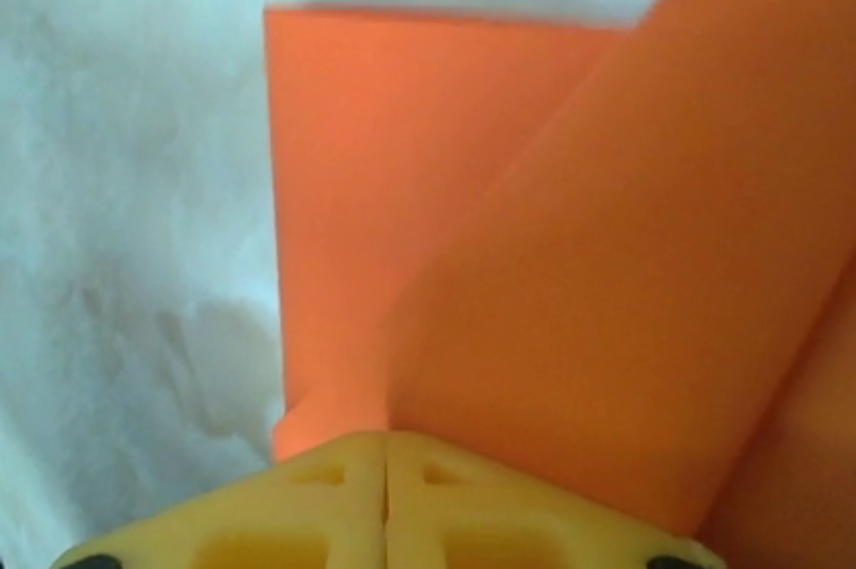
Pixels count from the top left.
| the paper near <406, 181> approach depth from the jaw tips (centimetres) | 1 |
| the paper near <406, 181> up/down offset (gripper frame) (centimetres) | up by 3 |
